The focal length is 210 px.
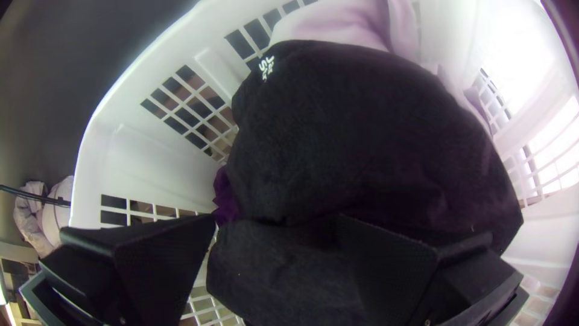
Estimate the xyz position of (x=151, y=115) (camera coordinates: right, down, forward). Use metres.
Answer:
(-0.151, -0.064, 0.217)

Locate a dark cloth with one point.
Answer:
(362, 133)

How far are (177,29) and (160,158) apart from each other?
0.584 ft

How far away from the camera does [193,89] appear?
0.210 meters

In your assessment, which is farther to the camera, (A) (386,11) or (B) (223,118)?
(B) (223,118)

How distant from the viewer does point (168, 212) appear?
27.6 centimetres

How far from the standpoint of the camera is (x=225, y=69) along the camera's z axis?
0.200 meters

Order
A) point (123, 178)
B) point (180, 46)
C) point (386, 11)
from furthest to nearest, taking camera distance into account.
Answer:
point (123, 178)
point (180, 46)
point (386, 11)

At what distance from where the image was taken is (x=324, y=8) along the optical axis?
0.131 metres

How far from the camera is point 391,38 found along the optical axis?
0.153m

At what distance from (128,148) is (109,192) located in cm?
6.6

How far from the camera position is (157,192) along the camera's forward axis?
255 mm

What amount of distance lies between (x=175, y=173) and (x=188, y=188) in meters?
0.031

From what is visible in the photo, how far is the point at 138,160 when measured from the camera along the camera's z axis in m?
0.238

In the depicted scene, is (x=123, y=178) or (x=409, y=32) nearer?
(x=409, y=32)

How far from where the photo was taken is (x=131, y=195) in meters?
0.220

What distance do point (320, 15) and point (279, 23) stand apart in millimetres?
35

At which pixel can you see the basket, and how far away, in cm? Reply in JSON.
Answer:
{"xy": [151, 160], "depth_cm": 25.2}

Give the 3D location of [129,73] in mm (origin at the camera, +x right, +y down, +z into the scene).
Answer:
(-155, -100, 166)
